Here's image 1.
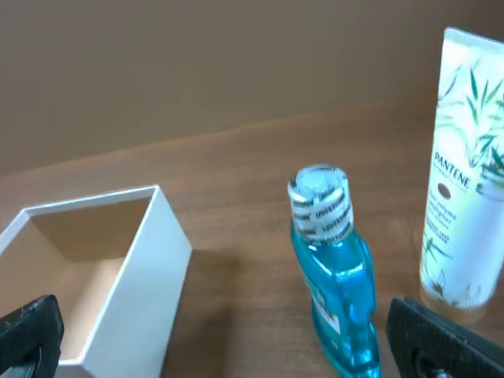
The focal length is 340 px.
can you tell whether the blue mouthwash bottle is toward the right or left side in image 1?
right
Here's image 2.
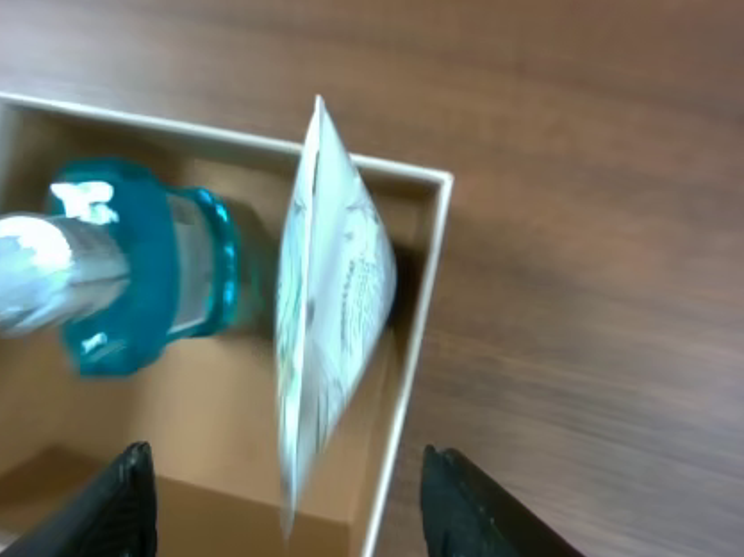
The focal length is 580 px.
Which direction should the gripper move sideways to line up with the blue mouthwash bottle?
left
